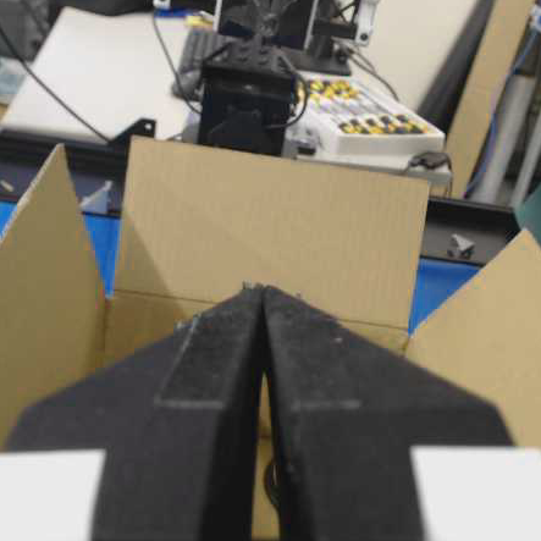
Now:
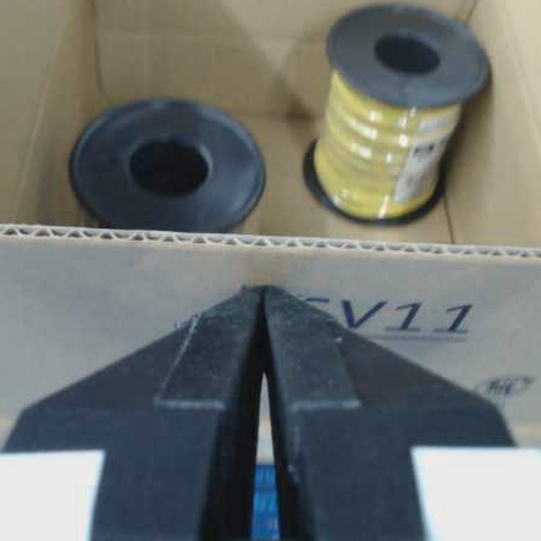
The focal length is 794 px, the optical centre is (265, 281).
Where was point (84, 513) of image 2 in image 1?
on the gripper
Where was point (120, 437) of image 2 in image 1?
on the gripper
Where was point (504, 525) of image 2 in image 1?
on the gripper
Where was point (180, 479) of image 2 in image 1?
on the gripper
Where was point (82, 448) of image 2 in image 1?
on the gripper
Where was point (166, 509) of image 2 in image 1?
on the gripper
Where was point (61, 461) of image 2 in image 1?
on the gripper
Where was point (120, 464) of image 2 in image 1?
on the gripper
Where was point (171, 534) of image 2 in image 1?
on the gripper
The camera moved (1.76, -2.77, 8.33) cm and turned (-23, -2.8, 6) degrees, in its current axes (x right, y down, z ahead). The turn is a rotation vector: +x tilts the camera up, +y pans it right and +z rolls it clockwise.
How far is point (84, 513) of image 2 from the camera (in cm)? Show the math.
In image 1: it moves with the camera, so can't triangulate
Depth ≈ 7.8 cm
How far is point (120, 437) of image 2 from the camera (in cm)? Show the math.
In image 1: it moves with the camera, so can't triangulate
Depth ≈ 8.9 cm
